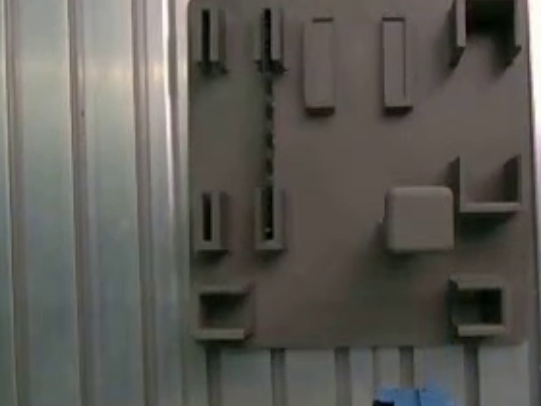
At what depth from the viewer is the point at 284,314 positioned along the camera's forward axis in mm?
464

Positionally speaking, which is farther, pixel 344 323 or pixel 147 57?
pixel 147 57

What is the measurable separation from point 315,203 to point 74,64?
0.17 meters

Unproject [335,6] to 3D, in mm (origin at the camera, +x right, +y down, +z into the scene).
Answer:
(40, -118, 471)

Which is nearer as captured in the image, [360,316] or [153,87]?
[360,316]

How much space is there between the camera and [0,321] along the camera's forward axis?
1.614ft

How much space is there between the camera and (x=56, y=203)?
49.3cm

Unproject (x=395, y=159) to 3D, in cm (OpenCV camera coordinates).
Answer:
(7.6, -2.6, 46.0)

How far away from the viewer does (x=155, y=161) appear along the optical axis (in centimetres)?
48.7

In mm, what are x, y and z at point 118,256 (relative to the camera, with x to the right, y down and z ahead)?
(-91, 33, 485)

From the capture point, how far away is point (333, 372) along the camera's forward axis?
46.3 centimetres

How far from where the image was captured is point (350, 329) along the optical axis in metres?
0.46

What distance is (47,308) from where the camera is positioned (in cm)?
48.9

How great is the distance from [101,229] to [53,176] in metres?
0.04

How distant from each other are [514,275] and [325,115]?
0.495 feet

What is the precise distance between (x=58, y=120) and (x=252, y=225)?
0.14 metres

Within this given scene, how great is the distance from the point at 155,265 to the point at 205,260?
0.111 feet

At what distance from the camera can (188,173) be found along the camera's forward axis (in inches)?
19.02

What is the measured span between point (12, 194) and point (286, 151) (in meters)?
0.17

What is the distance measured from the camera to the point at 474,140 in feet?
1.50

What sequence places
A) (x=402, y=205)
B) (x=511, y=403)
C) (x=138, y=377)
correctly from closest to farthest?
(x=402, y=205)
(x=511, y=403)
(x=138, y=377)

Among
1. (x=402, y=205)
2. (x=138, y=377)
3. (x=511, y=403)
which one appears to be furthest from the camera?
(x=138, y=377)

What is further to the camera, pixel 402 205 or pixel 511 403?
pixel 511 403
